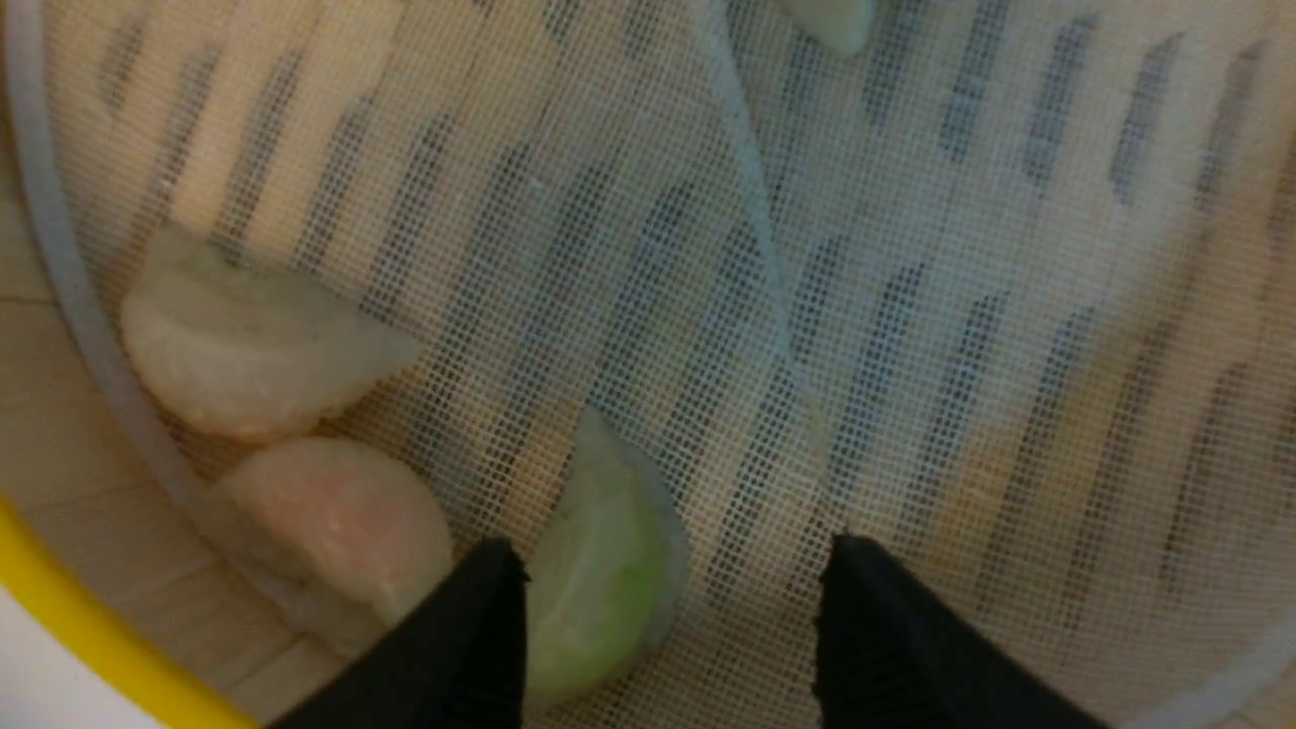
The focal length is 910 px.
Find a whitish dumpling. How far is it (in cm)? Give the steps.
Pixel: (254, 350)
Edges: (127, 294), (354, 401)
Apparent size = sqrt((354 - 127)^2 + (401 - 294)^2) = 251 px
Real size ≈ 3.9 cm
Depth = focal length * real size / apparent size = 910 * 3.9 / 251 = 14.1 cm
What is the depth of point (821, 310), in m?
0.140
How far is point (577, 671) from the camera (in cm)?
13.3
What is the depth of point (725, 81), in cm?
14.0
